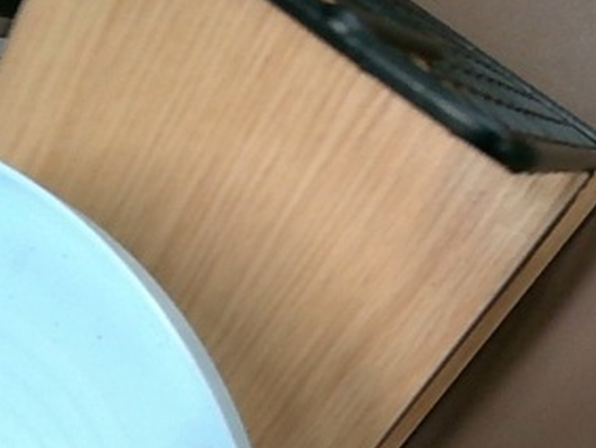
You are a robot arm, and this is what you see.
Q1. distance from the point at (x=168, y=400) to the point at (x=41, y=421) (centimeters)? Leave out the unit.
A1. 3.5

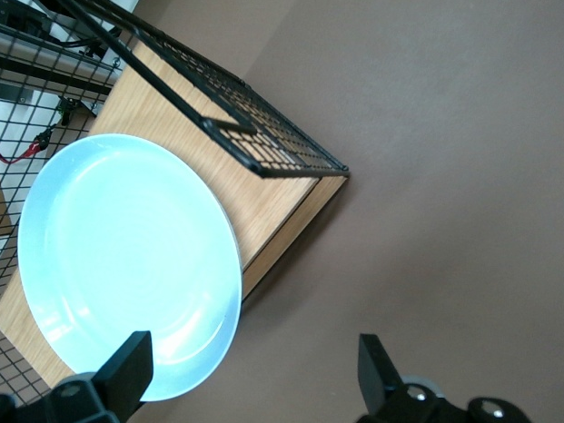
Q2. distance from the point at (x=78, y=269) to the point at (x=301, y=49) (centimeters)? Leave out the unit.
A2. 29.2

